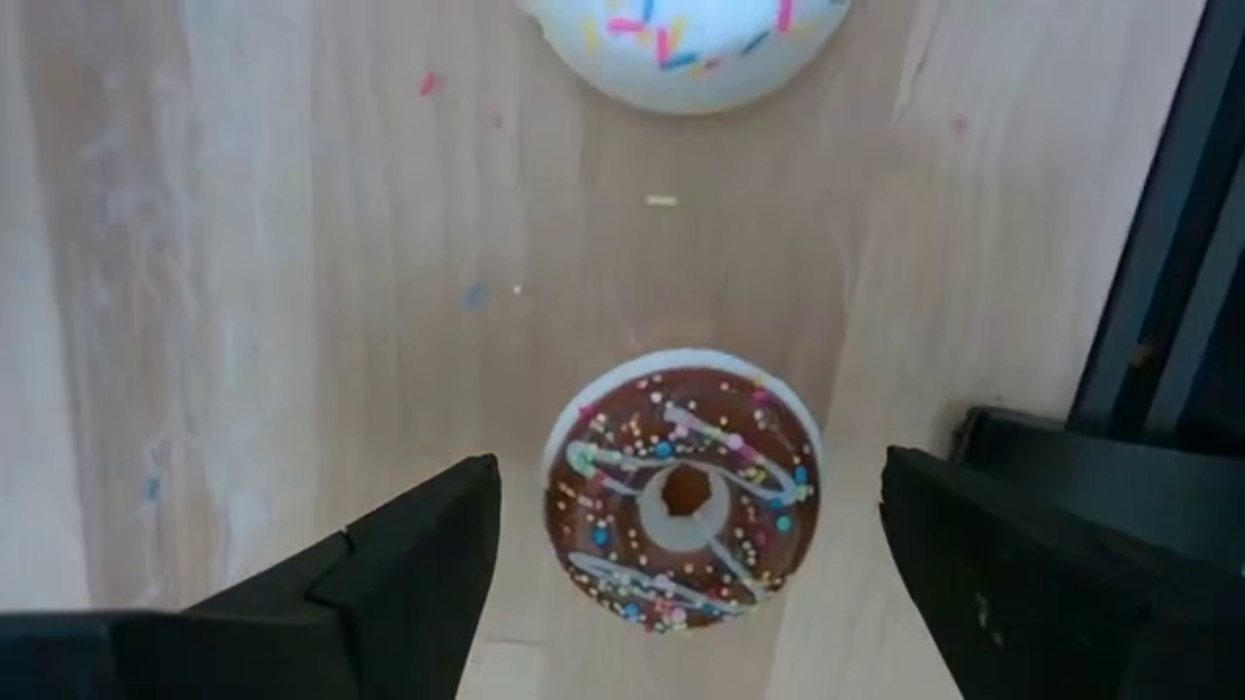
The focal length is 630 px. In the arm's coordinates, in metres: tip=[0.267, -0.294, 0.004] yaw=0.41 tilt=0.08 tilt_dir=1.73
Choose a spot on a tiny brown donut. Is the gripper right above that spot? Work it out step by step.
Tiny brown donut: at (679, 492)
Spot straight below the gripper: (685, 465)
Offset right in the picture ≈ -0.001 m
Offset up in the picture ≈ -0.004 m
Picture right, in the arm's axes = (cos(yaw), sin(yaw)) = (cos(0.41), sin(0.41)) = (0.917, 0.399)
Picture up, in the arm's axes = (-sin(yaw), cos(yaw)) = (-0.399, 0.917)
Move = offset right × picture right + offset up × picture up = -0.001 × (0.917, 0.399) + (-0.004) × (-0.399, 0.917) = (0.001, -0.004) m
Target = tip + move = (0.267, -0.294) + (0.001, -0.004) = (0.268, -0.298) m
Distance to move = √(0.001² + (-0.004)²) = 0.004 m
Lined up (within 0.02 m)? 0.004 < 0.02, so yes
